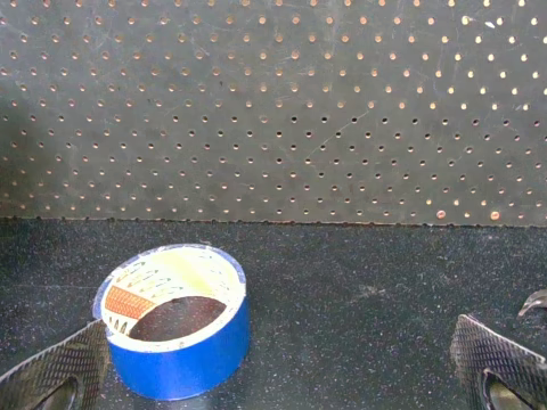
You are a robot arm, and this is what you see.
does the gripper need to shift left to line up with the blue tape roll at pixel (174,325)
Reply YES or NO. YES
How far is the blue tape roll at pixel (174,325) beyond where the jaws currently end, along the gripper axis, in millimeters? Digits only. 122
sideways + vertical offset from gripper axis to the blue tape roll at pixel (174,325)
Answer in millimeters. left by 79, then down by 128
